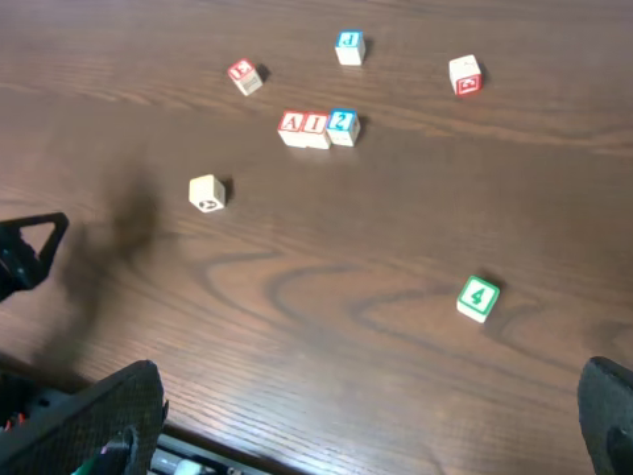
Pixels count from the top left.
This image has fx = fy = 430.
[INFO] tool tip to the block at (480, 292): 32 cm.
